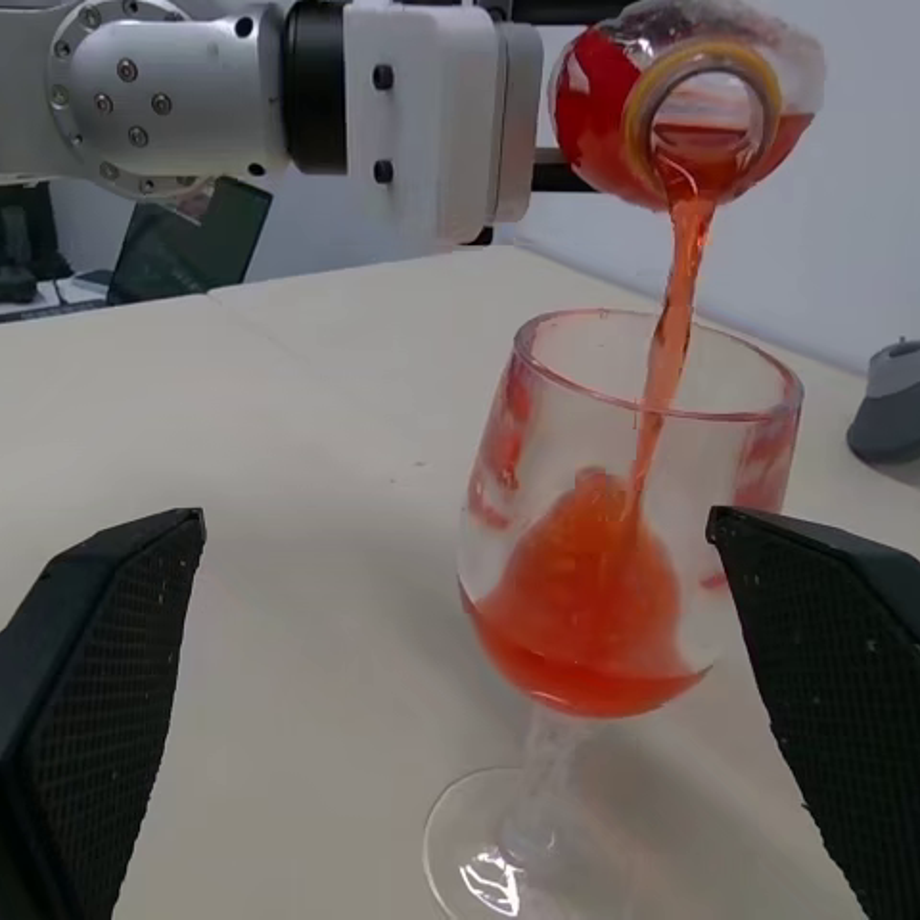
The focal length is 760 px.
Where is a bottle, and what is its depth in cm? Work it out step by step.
Location: (683, 96)
Opposite edges: (552, 105), (819, 105)
Apparent size = 819 - 552 = 267 px
Real size ~ 6.2 cm
Depth = focal length * real size / apparent size = 760 * 6.2 / 267 = 17.6 cm
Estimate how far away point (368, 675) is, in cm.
31.2
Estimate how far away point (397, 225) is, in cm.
19.0
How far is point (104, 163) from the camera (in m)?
0.24
